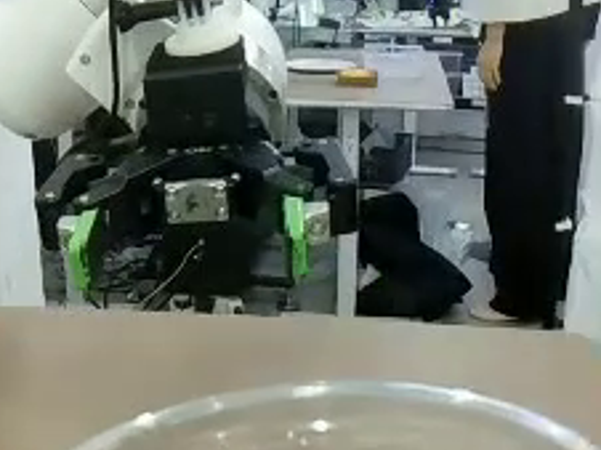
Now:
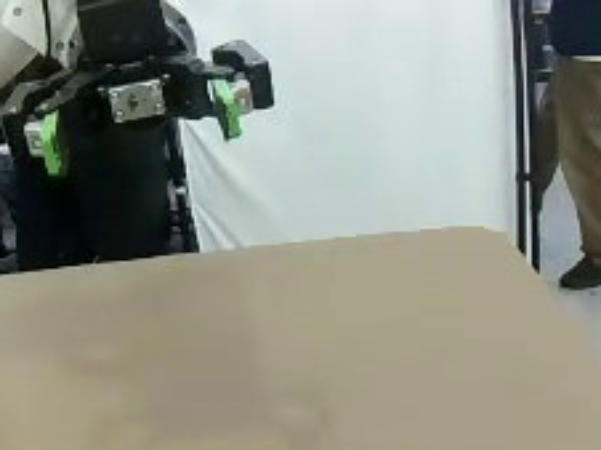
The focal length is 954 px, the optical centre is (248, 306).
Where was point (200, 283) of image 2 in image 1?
[265, 356]
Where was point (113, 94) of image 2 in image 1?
[169, 190]
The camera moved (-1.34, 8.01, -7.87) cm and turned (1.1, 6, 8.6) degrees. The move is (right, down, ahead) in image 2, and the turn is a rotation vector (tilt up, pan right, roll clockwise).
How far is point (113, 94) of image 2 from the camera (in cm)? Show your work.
Same point in image 1: (169, 190)
Lens distortion: small
Corrected for the turn = (169, 190) rotated by (-1.1, -6, -8.6) degrees = (52, 228)
Parallax in y = 228 - 94 = 134 px
Pixels from centre = 228 - 306 = -78 px
Depth = (focal length × move down - pixels from centre × move ahead) / parallax = (954 × 8.01 - (-78) × (-7.87)) / 134 = (7641.54 - 613.86) / 134 = 7027.68 / 134 = 52.4 cm
